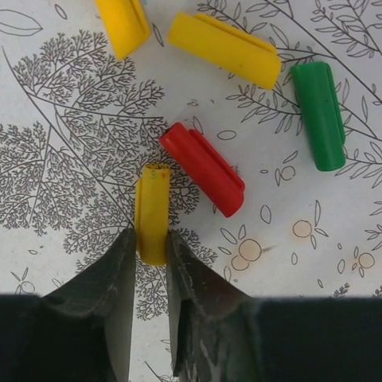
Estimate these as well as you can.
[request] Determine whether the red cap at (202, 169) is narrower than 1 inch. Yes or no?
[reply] Yes
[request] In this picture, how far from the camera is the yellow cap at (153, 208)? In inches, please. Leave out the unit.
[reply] 5.4
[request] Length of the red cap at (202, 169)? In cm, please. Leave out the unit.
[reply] 4.2
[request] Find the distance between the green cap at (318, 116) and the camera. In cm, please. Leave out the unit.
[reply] 12.6
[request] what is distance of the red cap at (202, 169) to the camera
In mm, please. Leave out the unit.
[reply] 134
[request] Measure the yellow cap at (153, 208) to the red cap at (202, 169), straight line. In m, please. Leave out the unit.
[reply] 0.025
